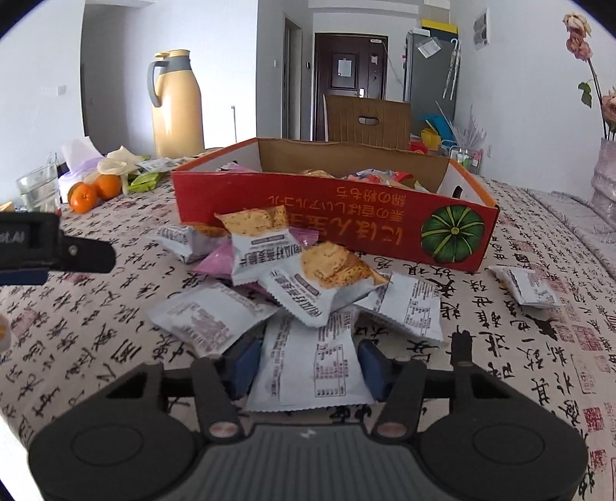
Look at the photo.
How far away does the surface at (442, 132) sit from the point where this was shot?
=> About 220.2 centimetres.
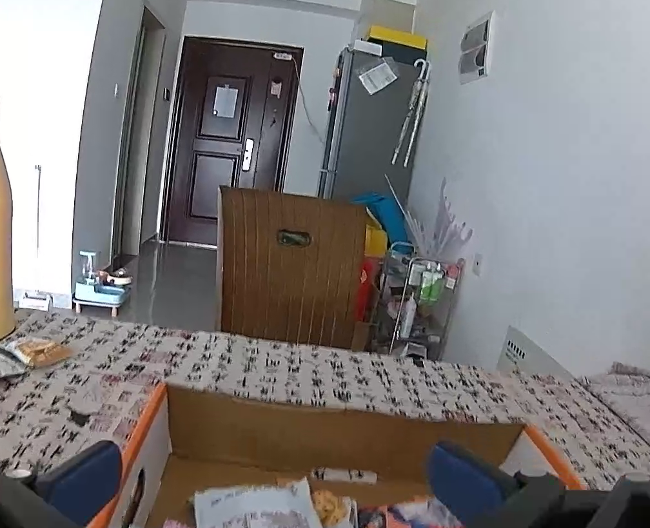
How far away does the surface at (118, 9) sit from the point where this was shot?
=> About 253.6 centimetres.
